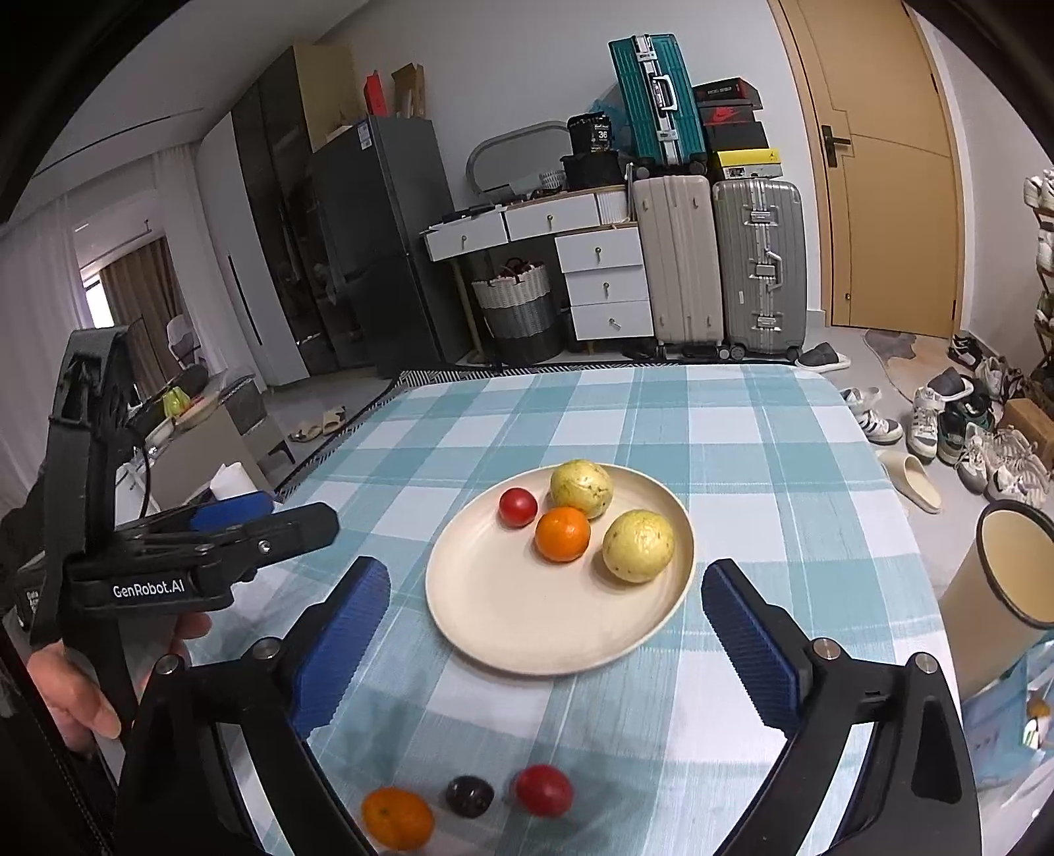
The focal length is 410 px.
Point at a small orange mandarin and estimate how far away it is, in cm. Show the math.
Pixel: (562, 534)
Endpoints: (557, 564), (568, 505)
Apparent span = √((568 - 557)² + (564 - 505)²) = 60 px
Actual span ≈ 4.8 cm
Distance = focal length · actual span / apparent span = 410 · 4.8 / 60 = 32.8 cm
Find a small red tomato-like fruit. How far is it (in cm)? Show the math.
Pixel: (518, 506)
Endpoints: (517, 487), (517, 529)
Apparent span = 529 - 487 = 42 px
Actual span ≈ 3.8 cm
Distance = focal length · actual span / apparent span = 410 · 3.8 / 42 = 37.1 cm
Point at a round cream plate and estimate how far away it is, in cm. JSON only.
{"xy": [527, 626], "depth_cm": 28.0}
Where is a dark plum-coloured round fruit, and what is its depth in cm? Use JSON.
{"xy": [470, 795], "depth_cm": 16.7}
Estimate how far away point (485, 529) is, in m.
0.374
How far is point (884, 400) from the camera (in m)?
1.185
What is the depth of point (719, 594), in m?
0.100
